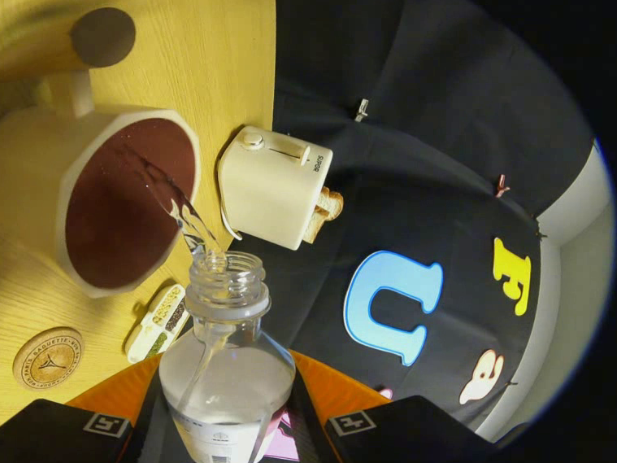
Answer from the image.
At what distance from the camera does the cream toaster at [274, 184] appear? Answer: 35.4 cm.
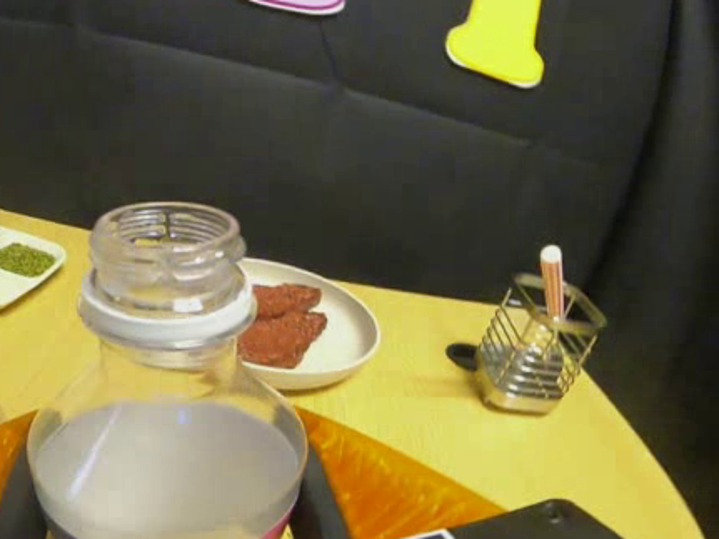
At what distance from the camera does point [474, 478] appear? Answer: 34.5 cm.
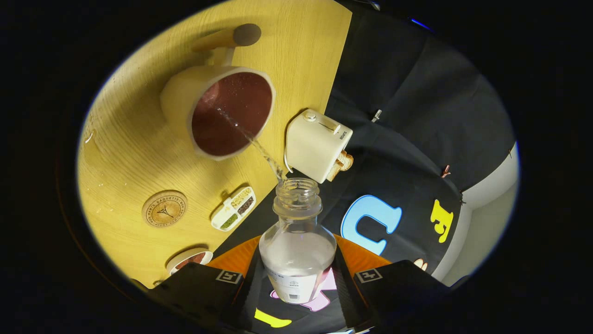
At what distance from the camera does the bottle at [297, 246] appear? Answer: 9.6 cm.
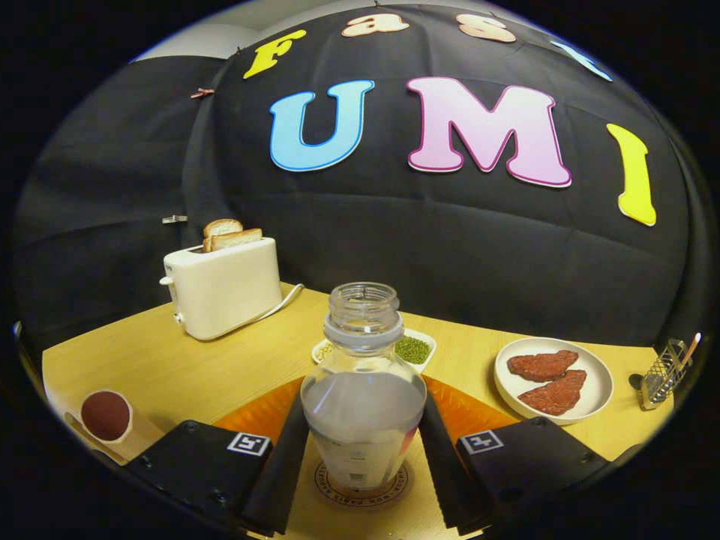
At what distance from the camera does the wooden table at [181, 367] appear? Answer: 26.8 cm.
